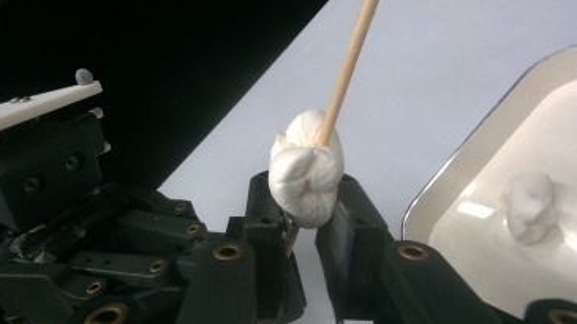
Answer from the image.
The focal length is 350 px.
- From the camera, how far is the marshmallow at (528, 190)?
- Somewhere near 15.1 centimetres.
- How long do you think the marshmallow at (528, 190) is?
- About 3.1 centimetres.
